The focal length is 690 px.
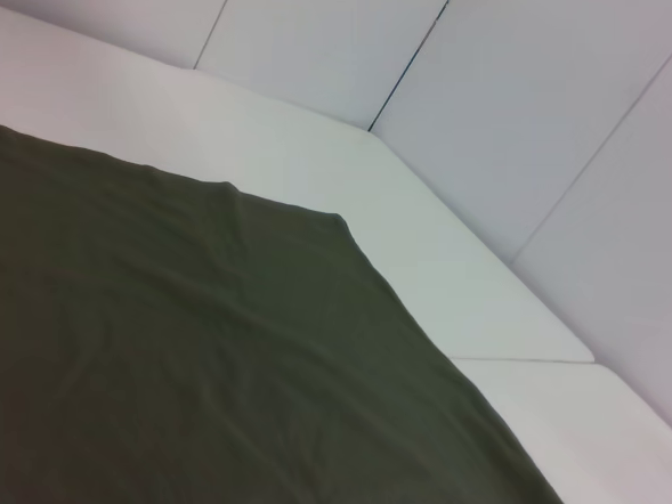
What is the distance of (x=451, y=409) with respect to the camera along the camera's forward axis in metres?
0.608

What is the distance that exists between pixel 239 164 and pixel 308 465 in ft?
1.445

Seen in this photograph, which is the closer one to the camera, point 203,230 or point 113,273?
point 113,273

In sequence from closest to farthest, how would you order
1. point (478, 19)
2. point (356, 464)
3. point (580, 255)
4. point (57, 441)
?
point (57, 441) → point (356, 464) → point (580, 255) → point (478, 19)

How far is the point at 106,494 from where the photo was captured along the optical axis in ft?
1.164

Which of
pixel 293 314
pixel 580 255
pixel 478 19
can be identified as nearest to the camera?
pixel 293 314

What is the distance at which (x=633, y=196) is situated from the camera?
94.5 centimetres

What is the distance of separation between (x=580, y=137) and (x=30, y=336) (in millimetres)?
828

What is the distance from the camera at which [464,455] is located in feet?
1.841

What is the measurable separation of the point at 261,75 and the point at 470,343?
0.560 meters

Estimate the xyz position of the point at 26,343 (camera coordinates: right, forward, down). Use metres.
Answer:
(-0.181, 0.410, 0.054)

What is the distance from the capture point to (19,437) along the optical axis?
0.355 metres

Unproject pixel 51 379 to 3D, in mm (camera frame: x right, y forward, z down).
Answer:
(-161, 398, 72)

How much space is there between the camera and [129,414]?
0.407 metres

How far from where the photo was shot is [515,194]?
42.34 inches

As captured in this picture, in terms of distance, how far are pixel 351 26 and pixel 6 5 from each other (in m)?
0.511

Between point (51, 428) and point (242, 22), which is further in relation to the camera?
point (242, 22)

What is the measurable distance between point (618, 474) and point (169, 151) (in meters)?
0.559

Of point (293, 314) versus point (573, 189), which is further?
point (573, 189)

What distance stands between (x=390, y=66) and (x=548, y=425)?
2.404ft

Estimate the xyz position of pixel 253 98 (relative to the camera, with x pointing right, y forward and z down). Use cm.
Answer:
(-12.4, 105.3, -23.3)

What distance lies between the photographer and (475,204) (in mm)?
1125

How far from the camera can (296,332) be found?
575 millimetres
